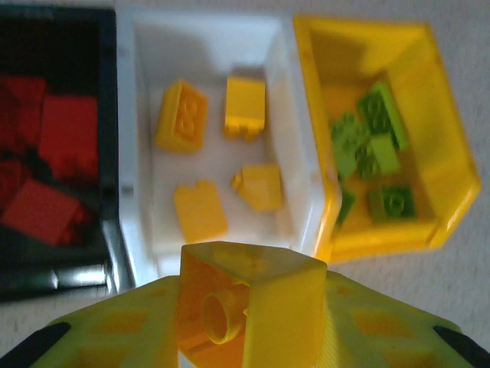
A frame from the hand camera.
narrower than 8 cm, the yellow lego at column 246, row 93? yes
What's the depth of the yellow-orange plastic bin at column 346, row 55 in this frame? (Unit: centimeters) around 25.2 cm
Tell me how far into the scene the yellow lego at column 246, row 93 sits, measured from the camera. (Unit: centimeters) around 24.3 cm
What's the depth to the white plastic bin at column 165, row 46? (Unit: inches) around 8.6 in
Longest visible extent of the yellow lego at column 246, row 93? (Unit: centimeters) around 4.9 cm
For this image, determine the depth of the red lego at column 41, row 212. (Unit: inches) around 7.6 in
